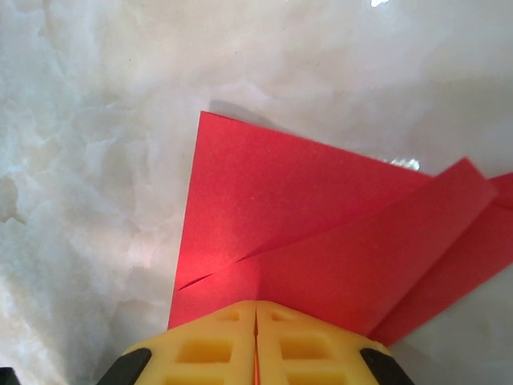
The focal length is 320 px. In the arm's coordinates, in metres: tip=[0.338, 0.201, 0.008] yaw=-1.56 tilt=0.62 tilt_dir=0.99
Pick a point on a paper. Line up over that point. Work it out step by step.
Paper: at (326, 232)
Spot straight below the gripper: (260, 314)
Offset right in the image ≈ 0.021 m
Offset up in the image ≈ 0.029 m
Image right, in the arm's axes = (cos(yaw), sin(yaw)) = (cos(-1.56), sin(-1.56)) = (0.011, -1.000)
Image up, in the arm's axes = (-sin(yaw), cos(yaw)) = (1.000, 0.011)
Move = offset right × image right + offset up × image up = 0.021 × (0.011, -1.000) + 0.029 × (1.000, 0.011) = (0.029, -0.021) m
Target = tip + move = (0.338, 0.201) + (0.029, -0.021) = (0.367, 0.180) m
Distance to move = √(0.029² + (-0.021)²) = 0.036 m
Already lined up (within 0.02 m)? 0.036 ≥ 0.02, so no
